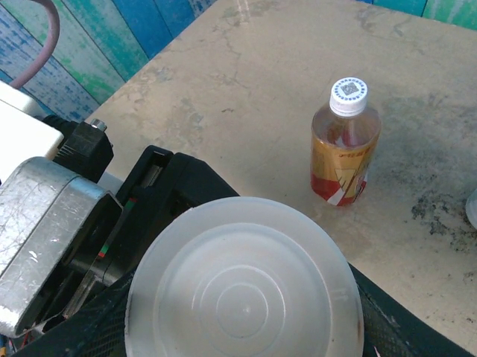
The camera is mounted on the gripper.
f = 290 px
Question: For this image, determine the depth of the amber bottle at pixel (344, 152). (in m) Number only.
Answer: 0.276

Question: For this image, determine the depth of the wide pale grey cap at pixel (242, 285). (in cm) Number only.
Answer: 7.8

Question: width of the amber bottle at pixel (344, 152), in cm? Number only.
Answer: 6.2

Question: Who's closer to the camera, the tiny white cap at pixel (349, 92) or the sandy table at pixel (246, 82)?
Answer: tiny white cap

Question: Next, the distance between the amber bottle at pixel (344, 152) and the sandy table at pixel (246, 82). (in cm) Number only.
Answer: 31.2

